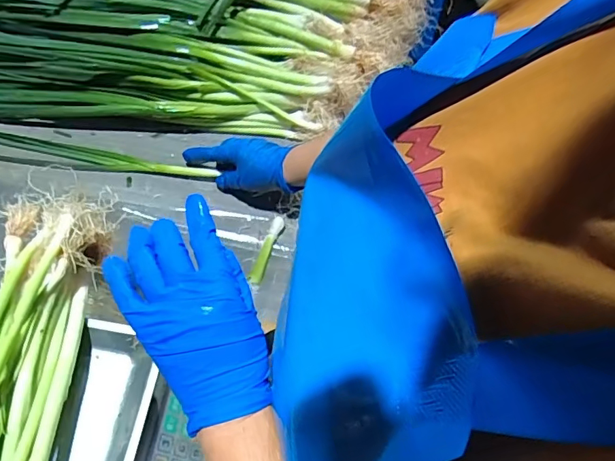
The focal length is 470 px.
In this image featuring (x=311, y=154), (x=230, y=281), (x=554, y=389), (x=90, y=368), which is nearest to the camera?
(x=554, y=389)

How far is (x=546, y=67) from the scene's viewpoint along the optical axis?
0.752ft

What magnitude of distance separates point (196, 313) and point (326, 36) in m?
0.579

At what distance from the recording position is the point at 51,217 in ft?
1.465

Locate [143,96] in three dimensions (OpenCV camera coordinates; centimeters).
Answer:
(-24.3, -19.3, 70.5)

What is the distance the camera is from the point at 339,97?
2.310ft

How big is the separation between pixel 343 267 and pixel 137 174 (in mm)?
485

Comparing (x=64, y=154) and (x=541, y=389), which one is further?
(x=64, y=154)

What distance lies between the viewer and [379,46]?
0.769m

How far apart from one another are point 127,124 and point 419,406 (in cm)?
63.6

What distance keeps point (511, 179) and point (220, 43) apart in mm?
607

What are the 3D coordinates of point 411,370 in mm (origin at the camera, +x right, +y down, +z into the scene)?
(45, 63, 207)

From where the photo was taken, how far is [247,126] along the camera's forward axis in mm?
727

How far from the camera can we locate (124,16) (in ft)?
2.388

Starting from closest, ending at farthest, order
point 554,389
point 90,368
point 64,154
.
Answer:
1. point 554,389
2. point 90,368
3. point 64,154

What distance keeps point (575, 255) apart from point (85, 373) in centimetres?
38.7

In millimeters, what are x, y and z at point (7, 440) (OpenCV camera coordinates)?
(-222, 155, 316)

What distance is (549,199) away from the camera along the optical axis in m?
0.208

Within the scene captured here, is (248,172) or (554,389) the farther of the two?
(248,172)

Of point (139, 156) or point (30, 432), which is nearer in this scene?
point (30, 432)

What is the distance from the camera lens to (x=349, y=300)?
0.837 ft

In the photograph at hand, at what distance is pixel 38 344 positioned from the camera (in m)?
0.362

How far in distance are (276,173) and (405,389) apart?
41.1cm
